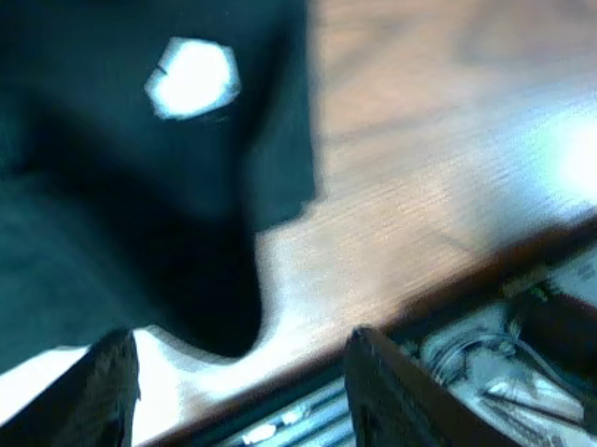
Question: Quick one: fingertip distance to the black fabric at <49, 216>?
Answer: approximately 16.6 cm

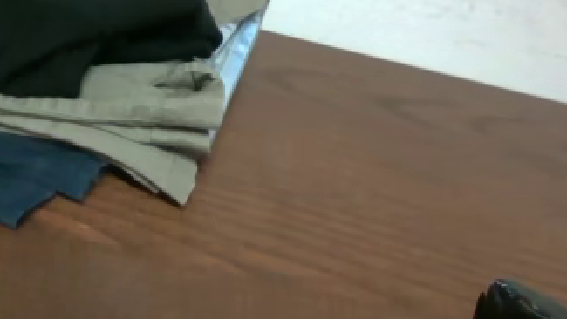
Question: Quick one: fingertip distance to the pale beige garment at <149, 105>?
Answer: approximately 24.7 cm

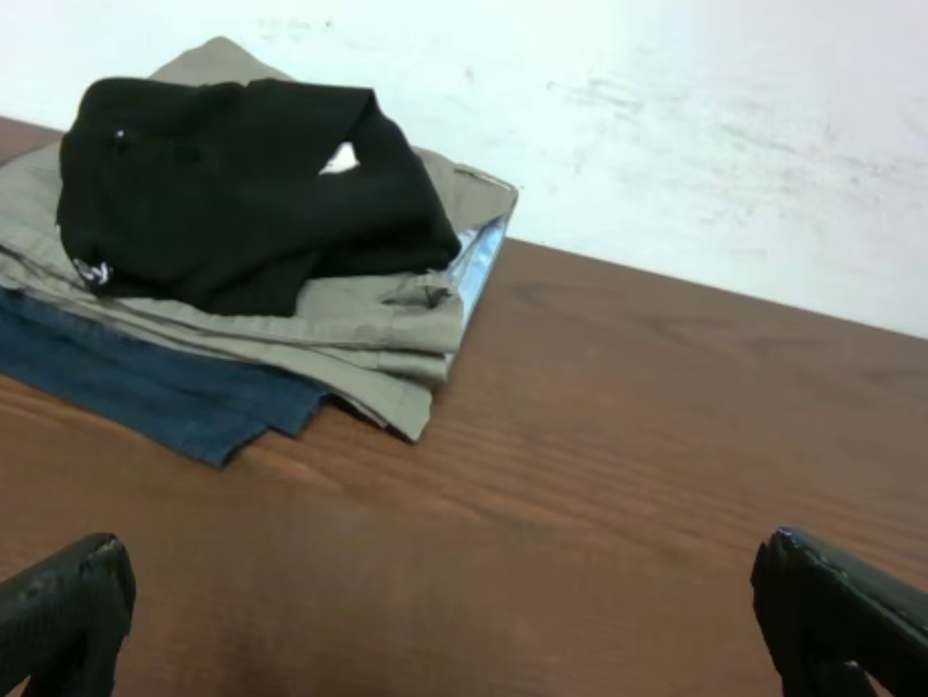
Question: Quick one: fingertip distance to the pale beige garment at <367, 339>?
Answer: approximately 24.5 cm

